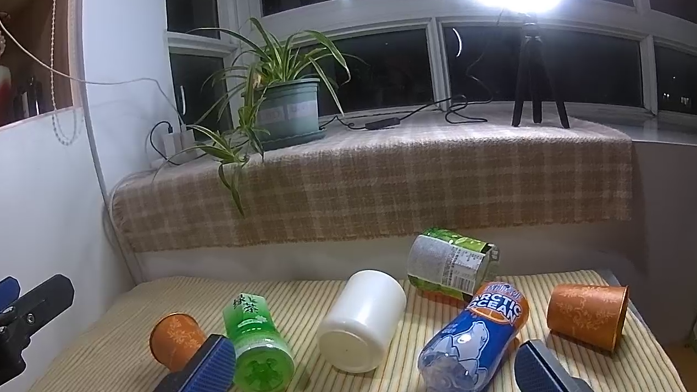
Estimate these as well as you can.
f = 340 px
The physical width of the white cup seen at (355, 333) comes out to 6.8cm.
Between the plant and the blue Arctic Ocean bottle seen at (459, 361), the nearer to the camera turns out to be the blue Arctic Ocean bottle.
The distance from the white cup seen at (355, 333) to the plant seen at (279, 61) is 51.2cm.
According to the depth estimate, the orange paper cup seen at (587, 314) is 28.7cm from the camera.
